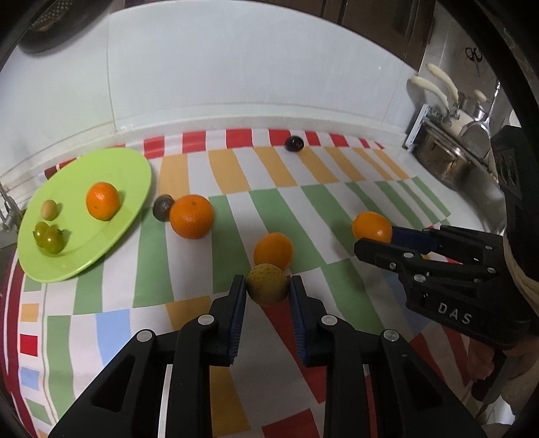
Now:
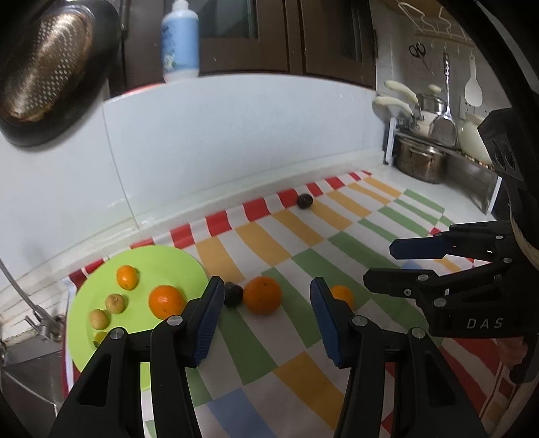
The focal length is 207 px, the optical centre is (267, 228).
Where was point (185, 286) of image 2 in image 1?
[129, 191]
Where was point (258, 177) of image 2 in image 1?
[253, 107]
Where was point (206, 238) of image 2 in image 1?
[176, 153]
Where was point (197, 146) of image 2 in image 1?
[192, 61]
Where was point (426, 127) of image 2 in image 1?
[459, 127]
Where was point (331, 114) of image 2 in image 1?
[355, 70]
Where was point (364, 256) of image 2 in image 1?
[333, 215]
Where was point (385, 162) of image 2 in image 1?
[404, 146]
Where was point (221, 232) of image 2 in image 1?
[193, 151]
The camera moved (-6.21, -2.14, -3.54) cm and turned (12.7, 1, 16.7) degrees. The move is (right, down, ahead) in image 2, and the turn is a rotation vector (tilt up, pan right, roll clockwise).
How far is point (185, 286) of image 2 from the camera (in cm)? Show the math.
Same point in image 1: (129, 191)
Lens distortion: too large to triangulate
Depth ≈ 22.8 cm
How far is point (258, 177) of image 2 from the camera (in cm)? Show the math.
Same point in image 1: (253, 107)
Lens distortion: too large to triangulate
Depth ≈ 38.0 cm
